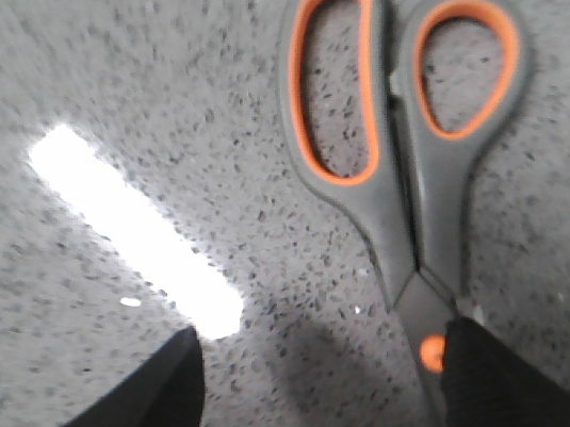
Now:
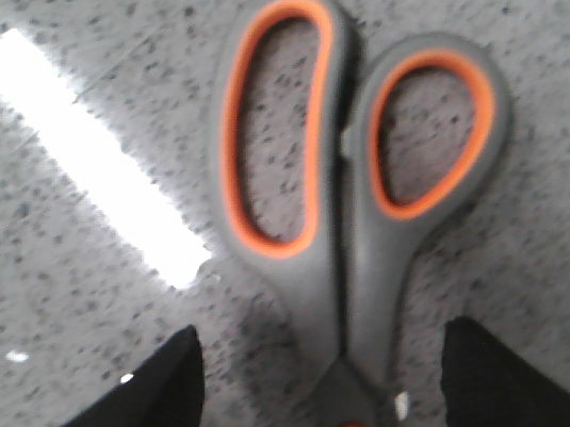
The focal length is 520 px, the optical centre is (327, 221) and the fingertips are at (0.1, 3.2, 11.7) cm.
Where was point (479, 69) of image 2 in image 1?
[499, 9]
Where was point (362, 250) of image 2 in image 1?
[422, 172]
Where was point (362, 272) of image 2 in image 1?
[425, 191]
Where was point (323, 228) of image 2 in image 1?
[385, 156]
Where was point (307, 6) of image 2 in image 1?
out of view
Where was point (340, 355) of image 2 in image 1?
[416, 269]
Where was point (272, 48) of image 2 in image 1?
[322, 22]
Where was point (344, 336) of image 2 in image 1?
[417, 252]
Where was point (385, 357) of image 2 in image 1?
[457, 271]
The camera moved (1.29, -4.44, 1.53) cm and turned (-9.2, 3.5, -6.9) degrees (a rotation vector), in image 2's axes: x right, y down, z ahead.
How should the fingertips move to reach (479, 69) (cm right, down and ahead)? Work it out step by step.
Same point in image 1: (499, 9)
Lens distortion: small
With the camera's turn undone = (499, 9) rotated by (9.2, -3.5, 6.9) degrees = (507, -68)
Shift in y = -68 - 69 = -137 px
Pixels from centre = -68 - 221 = -289 px
Depth = (focal length × move down - pixels from centre × move ahead) / shift = (520 × (-4.44) - (-289) × 1.53) / (-137) = (-2308.8 - (-442.17)) / (-137) = -1866.63 / (-137) = 13.6 cm
Right of the camera = (x - centre x) × depth / focal length = (479 - 327) × 13.6 / 520 = 4.0 cm
Down from the camera = (y - centre y) × depth / focal length = (69 - 221) × 13.6 / 520 = -4.0 cm
Offset = (right, down, depth) - fingertips = (4.0, -4.0, 13.6) - (0.1, 3.2, 11.7) = (3.9, -7.2, 1.9) cm
If I closed now, would that point be between the fingertips? no
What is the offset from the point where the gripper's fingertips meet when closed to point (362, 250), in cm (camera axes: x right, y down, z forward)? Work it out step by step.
Same point in image 1: (422, 172)
Lens distortion: small
With the camera's turn undone = (422, 172) rotated by (9.2, -3.5, 6.9) degrees = (402, 97)
Shift in y = 97 - 250 = -153 px
Pixels from centre = 97 - 221 = -124 px
Depth = (focal length × move down - pixels from centre × move ahead) / shift = (520 × (-4.44) - (-124) × 1.53) / (-153) = (-2308.8 - (-189.72)) / (-153) = -2119.08 / (-153) = 13.9 cm
Right of the camera = (x - centre x) × depth / focal length = (362 - 327) × 13.9 / 520 = 0.9 cm
Down from the camera = (y - centre y) × depth / focal length = (250 - 221) × 13.9 / 520 = 0.8 cm
Offset = (right, down, depth) - fingertips = (0.9, 0.8, 13.9) - (0.1, 3.2, 11.7) = (0.8, -2.4, 2.2) cm
If I closed now, would that point be between the fingertips? no
